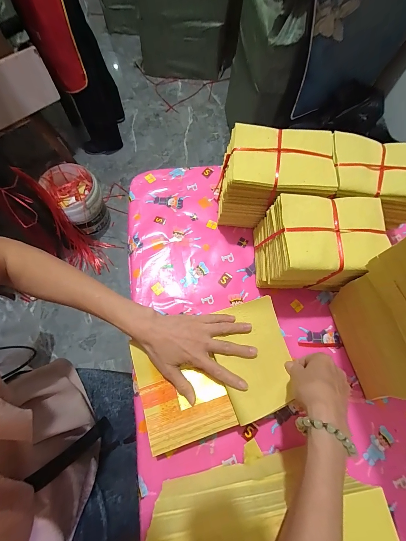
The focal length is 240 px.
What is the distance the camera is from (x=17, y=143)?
1.166 metres

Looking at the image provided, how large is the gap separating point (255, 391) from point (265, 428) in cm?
8.2

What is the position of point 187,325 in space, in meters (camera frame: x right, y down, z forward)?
(-0.024, 0.084, 0.370)

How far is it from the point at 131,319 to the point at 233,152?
304 millimetres

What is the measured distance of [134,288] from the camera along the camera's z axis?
44.4 centimetres

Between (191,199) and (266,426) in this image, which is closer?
(266,426)

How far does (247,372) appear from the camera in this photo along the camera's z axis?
1.204 feet

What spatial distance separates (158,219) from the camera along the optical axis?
1.608 ft

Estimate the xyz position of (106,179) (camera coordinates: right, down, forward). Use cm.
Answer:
(-55.4, -52.5, 139.7)

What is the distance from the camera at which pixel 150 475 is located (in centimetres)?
35.4

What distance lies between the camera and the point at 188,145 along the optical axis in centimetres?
150.4

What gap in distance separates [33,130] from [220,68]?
118.3cm

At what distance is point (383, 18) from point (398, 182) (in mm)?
729

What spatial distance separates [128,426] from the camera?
540 millimetres

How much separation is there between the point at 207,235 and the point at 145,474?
40.2 centimetres

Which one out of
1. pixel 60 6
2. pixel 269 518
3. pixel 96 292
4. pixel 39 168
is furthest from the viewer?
pixel 39 168

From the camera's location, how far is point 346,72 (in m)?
0.842

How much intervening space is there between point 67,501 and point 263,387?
0.348m

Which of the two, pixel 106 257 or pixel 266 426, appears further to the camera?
pixel 106 257

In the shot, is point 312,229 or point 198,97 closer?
point 312,229

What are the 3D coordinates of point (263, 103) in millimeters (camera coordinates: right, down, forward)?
(266, -732, 1066)

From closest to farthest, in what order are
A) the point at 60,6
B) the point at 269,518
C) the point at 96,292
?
the point at 269,518
the point at 96,292
the point at 60,6

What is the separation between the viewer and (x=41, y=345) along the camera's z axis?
3.550 ft
